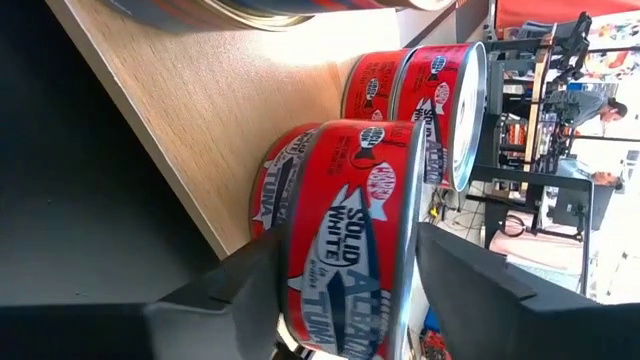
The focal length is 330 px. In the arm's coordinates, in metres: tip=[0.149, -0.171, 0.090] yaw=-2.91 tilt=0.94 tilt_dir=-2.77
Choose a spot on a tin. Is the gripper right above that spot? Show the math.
Tin: at (347, 256)
Going straight down, the gripper lands at: (263, 210)
Offset right in the image ~ -0.018 m, after correcting for the viewing angle (in raw pixels, the point is right of the landing spot)
Offset up in the image ~ 0.002 m
Image right, in the arm's axes = (cos(yaw), sin(yaw)) = (cos(-2.91), sin(-2.91)) = (-0.973, -0.230)
Image up, in the arm's axes = (-sin(yaw), cos(yaw)) = (0.230, -0.973)
Move = offset right * image right + offset up * image up = -0.018 * (-0.973, -0.230) + 0.002 * (0.230, -0.973) = (0.018, 0.002) m
New position = tip + move = (0.149, -0.171) + (0.018, 0.002) = (0.167, -0.169) m
Length of the move = sqrt(0.018**2 + 0.002**2) = 0.018 m
Lined up (within 0.02 m)? 0.018 < 0.02, so yes
